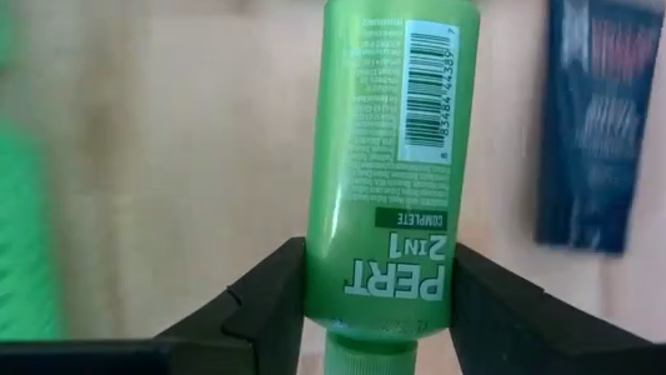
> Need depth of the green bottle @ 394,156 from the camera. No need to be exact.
0.09 m.
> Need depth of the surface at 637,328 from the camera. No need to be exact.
0.16 m.
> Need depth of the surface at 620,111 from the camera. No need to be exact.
0.14 m.
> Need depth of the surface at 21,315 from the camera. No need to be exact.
0.11 m.
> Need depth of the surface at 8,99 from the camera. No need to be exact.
0.15 m.
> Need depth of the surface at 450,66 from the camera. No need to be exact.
0.09 m.
